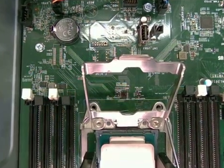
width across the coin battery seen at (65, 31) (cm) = 2.4
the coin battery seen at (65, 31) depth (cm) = 16.4
